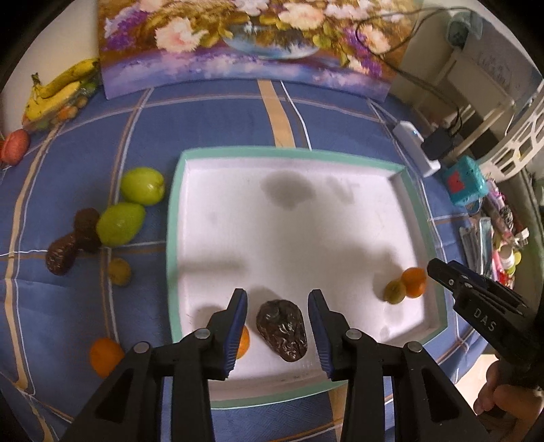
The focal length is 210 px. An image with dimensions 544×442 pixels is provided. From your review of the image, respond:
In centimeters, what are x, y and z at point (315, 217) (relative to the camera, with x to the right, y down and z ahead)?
(4.3, -2.3, 21.5)

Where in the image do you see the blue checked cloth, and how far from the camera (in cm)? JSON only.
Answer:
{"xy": [221, 119], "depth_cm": 23.4}

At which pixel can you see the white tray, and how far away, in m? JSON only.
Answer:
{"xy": [177, 211], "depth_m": 0.165}

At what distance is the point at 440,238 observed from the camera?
259 mm

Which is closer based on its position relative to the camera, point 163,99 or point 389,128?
point 163,99

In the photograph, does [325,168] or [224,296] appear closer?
[224,296]

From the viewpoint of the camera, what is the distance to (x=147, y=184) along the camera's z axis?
6.34 inches

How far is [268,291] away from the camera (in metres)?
0.181

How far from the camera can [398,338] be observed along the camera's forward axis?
0.189 m

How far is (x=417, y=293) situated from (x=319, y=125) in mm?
254

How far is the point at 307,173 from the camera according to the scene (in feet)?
0.764

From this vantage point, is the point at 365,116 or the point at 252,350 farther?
the point at 365,116

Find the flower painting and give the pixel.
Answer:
(252, 44)

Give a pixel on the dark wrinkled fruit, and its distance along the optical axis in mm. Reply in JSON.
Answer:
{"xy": [281, 330], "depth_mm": 143}

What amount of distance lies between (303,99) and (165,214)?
278 millimetres

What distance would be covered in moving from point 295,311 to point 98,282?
0.189 metres

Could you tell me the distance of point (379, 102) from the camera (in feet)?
1.192

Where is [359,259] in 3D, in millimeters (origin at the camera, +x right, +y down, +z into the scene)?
(90, 22, 210)

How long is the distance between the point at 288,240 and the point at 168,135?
194 millimetres

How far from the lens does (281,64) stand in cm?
27.3

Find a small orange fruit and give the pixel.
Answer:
(243, 342)

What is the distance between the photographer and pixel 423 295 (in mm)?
214
